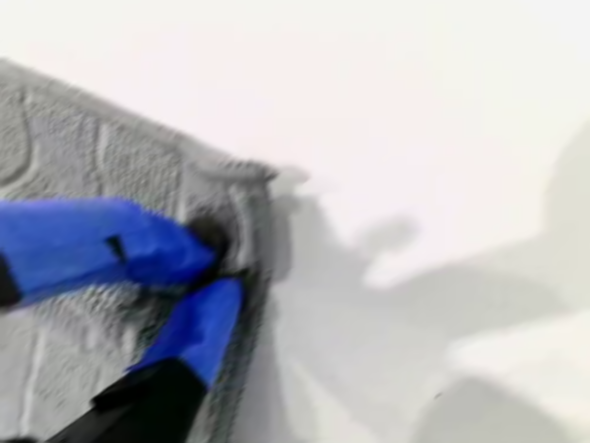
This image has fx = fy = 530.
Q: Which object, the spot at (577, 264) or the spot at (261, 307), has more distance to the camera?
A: spot at (261, 307)
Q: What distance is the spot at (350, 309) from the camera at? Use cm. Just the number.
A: 13.2
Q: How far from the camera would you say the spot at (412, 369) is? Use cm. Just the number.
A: 13.1
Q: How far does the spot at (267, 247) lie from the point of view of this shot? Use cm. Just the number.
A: 13.7
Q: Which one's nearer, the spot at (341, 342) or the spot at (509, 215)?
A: spot at (509, 215)
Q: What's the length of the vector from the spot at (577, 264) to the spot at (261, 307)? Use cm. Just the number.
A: 7.4
